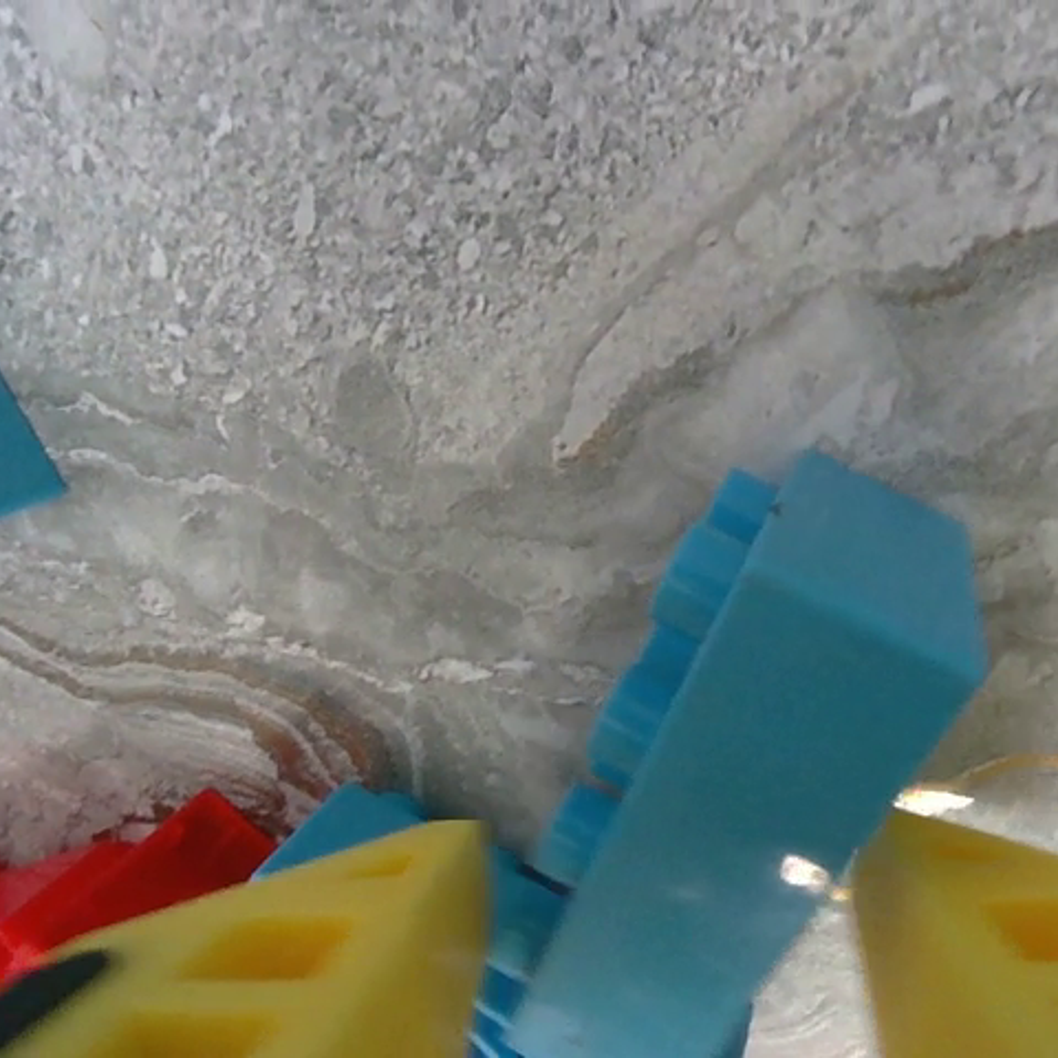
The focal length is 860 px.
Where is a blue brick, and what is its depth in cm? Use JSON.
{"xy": [812, 660], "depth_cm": 6.9}
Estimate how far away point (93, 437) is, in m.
0.117
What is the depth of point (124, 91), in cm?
9.8
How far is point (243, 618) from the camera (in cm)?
12.1
